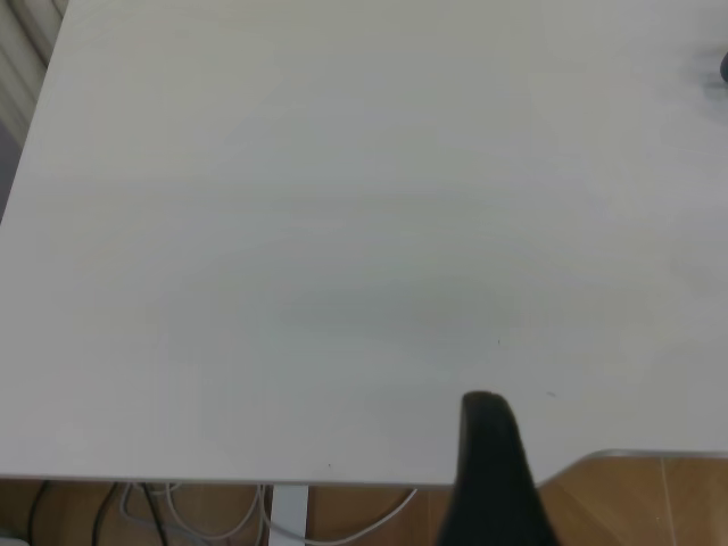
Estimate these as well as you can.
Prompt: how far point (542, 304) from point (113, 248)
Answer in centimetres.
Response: I get 32.8 centimetres.

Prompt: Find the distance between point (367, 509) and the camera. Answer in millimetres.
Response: About 1666 millimetres from the camera.

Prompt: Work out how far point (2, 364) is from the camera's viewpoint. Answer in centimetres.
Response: The depth is 50.7 centimetres.

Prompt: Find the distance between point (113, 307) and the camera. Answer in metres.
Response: 0.521 metres or so.

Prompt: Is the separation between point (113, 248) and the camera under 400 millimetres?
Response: No

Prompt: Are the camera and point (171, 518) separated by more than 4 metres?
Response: No

